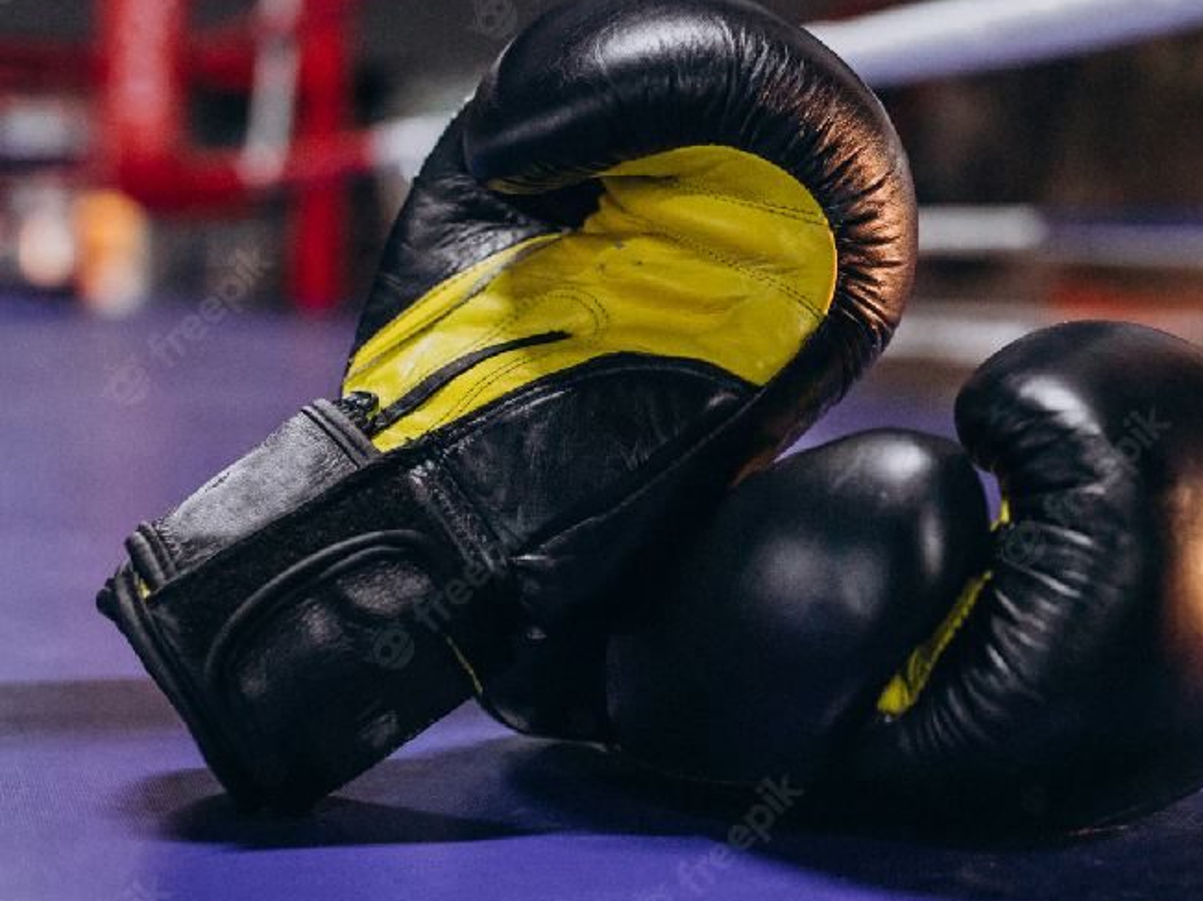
How far from the camera would you say the pair of boxing gloves located at x=666, y=484 is, in cm? Return JSON. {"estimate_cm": 92.0}
Would you say the boxing glove located at x=536, y=381 lies more than 56 centimeters from where the camera is? Return JSON. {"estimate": true}
Tell me how far into the scene the surface at x=1096, y=444 sits, measured from the camera. Report lengths in cm. Return JSON. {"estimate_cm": 87.7}
For this image, is the surface at x=248, y=549 less than 200 centimeters away from the camera? Return JSON. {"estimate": true}
From the camera, how far is the surface at x=1159, y=678, in cm? Return JSON. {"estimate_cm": 86.8}
What distance is the surface at x=490, y=381 from the camera at, in cm? Return JSON. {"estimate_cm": 92.9}
The boxing glove located at x=536, y=381 to the pair of boxing gloves located at x=666, y=484, how far, in cm? Return JSON. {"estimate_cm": 5.4}
